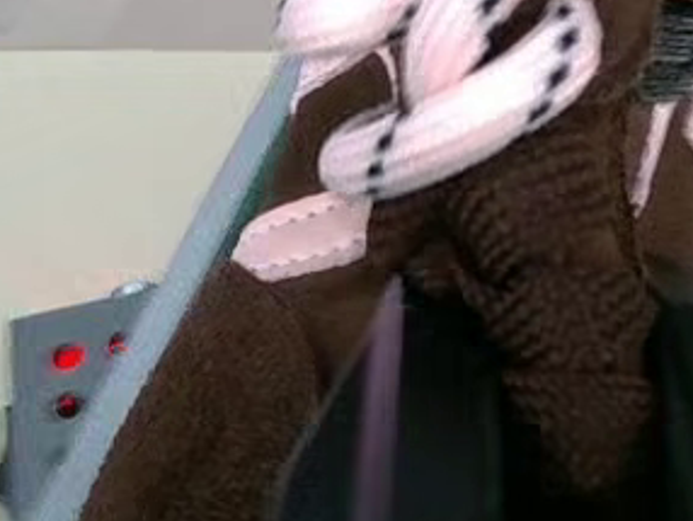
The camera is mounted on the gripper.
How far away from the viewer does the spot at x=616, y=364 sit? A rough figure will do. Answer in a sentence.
The distance between the lens and the spot at x=616, y=364 is 71 mm.
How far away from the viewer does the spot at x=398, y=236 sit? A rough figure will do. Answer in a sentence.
The distance between the lens and the spot at x=398, y=236 is 83 mm.
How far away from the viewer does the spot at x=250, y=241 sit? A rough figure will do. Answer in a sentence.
The distance between the lens and the spot at x=250, y=241 is 104 mm.
